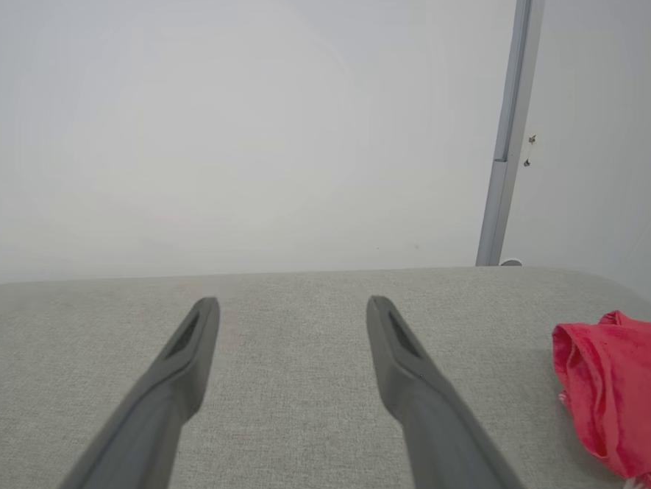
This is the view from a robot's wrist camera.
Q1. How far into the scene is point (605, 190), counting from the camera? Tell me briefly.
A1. 64.2 cm.

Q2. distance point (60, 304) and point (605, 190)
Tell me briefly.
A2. roughly 84.0 cm

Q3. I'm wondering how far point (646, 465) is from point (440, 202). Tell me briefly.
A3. Around 46.2 cm.

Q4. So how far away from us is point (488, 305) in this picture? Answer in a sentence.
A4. I'd estimate 39.7 cm.

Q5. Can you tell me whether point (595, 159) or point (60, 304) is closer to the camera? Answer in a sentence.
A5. That would be point (60, 304).

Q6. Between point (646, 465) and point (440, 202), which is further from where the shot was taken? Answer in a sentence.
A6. Point (440, 202) is more distant.

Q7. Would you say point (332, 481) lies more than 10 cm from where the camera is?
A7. yep

